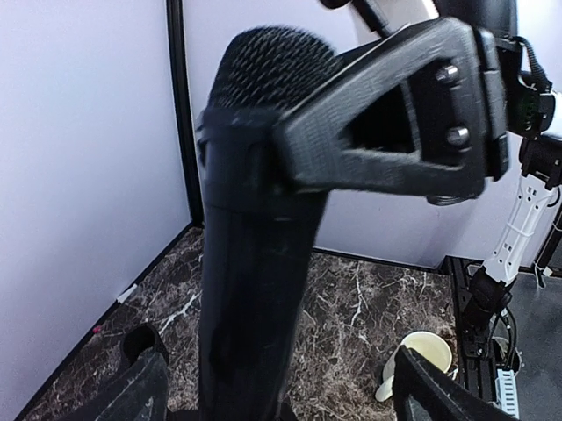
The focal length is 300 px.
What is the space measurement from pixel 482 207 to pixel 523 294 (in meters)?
0.254

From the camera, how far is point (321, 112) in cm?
7.3

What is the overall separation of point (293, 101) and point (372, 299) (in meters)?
0.604

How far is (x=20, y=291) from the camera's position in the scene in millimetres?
375

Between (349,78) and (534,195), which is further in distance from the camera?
(534,195)

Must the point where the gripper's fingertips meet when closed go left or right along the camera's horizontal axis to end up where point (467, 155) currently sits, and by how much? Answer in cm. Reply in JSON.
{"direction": "right", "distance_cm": 6.4}

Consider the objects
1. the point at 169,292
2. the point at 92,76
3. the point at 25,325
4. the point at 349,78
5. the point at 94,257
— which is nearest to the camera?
the point at 349,78

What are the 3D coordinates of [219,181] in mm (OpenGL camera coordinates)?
(-16, 9, -86)

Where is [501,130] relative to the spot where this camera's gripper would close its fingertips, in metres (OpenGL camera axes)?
(0.088, 0.086, 0.000)

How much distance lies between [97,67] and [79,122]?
11.3cm

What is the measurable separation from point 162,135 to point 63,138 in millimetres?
289

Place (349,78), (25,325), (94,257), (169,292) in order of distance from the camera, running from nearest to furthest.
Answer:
(349,78), (25,325), (94,257), (169,292)

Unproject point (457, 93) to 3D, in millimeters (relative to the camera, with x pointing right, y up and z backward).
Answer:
(62, 40, -83)

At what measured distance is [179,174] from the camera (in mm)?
801

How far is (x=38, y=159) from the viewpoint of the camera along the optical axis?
389mm

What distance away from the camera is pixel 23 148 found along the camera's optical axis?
1.173 feet

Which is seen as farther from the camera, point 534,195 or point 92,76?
point 92,76

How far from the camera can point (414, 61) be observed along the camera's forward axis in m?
0.077

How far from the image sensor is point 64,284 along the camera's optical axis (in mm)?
471

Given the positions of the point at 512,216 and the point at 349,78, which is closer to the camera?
the point at 349,78

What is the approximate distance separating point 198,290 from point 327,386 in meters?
0.341

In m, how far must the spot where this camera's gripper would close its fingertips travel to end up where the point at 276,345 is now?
0.012

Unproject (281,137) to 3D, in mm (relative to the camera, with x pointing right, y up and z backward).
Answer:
(2, 18, -72)

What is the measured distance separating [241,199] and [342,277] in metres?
0.622

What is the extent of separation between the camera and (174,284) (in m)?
0.649

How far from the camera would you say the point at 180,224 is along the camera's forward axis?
84.1cm

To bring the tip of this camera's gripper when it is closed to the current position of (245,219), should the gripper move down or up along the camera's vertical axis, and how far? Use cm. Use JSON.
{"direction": "up", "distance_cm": 5.2}
